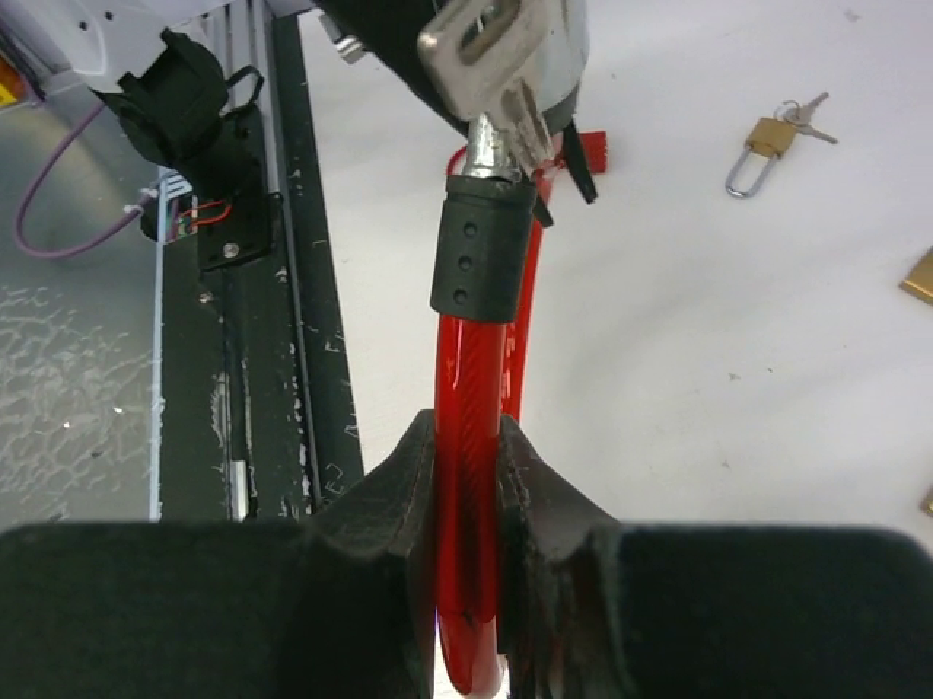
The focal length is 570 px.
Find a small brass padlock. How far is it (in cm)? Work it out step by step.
Pixel: (768, 139)
Endpoints: (733, 194), (782, 121)
Size in the image = √((782 − 733)² + (194 − 121)²) = 88 px
True size ≈ 7.1 cm
Depth = focal length × true size / size in the image = 570 × 7.1 / 88 = 46.0 cm
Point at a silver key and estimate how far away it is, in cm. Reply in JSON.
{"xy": [484, 69], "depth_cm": 9.1}
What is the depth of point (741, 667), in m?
0.030
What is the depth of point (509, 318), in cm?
10.8
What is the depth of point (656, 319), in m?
0.413
